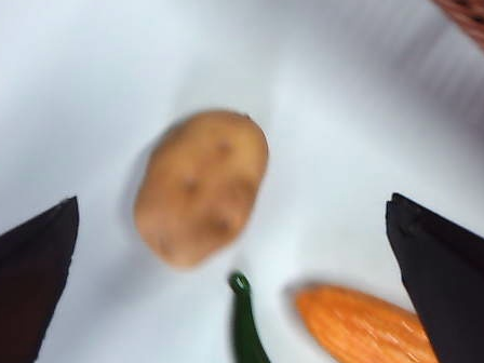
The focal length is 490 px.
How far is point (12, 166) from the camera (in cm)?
31.5
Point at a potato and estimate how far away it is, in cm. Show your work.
Location: (202, 186)
Opposite edges: (173, 266), (226, 110)
Apparent size = sqrt((226 - 173)**2 + (266 - 110)**2) = 165 px
Actual size ~ 9.0 cm
Distance = focal length * actual size / apparent size = 490 * 9.0 / 165 = 26.7 cm
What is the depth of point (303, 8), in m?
0.356
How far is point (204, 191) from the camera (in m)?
0.259
